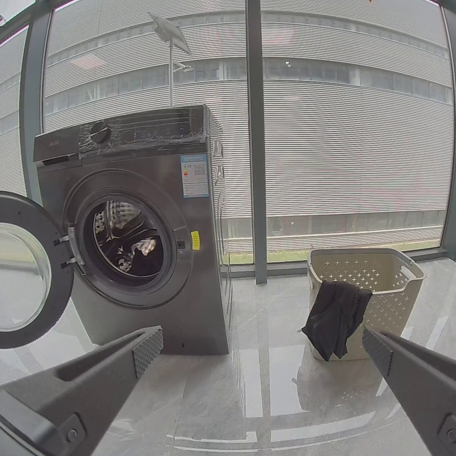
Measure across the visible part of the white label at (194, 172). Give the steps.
Physical size ≈ 11.0 cm
Edges: (193, 154), (196, 197)
Apparent size = sqrt((196 - 193)^2 + (197 - 154)^2) = 43 px
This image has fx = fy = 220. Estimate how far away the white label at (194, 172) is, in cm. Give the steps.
Depth = focal length * physical size / apparent size = 220 * 11.0 / 43 = 56.3 cm
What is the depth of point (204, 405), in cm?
53.4
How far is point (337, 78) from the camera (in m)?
1.053
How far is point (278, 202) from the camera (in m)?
1.246
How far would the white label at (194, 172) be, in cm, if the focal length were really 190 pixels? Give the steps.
Depth = focal length * physical size / apparent size = 190 * 11.0 / 43 = 48.6 cm
